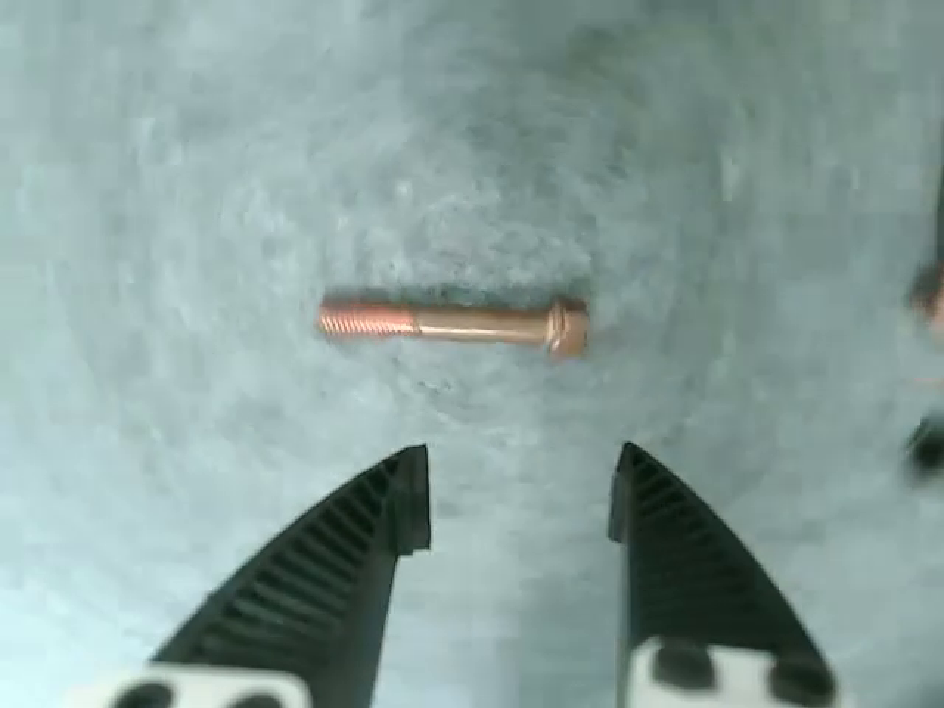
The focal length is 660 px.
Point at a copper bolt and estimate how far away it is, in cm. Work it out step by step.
Pixel: (555, 328)
Endpoints: (319, 328), (587, 328)
Apparent span = 587 - 319 = 268 px
True span: about 7.8 cm
Distance from the camera = focal length * true span / apparent span = 660 * 7.8 / 268 = 19.2 cm
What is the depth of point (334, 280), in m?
0.188
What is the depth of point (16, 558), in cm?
22.6
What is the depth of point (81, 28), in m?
0.160
